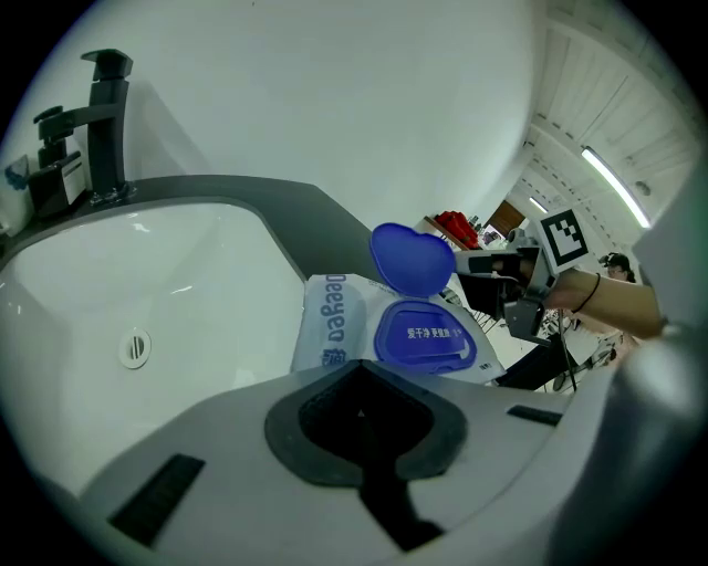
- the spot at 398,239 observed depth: 16.9cm.
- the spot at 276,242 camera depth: 17.5cm.
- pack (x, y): 354,333
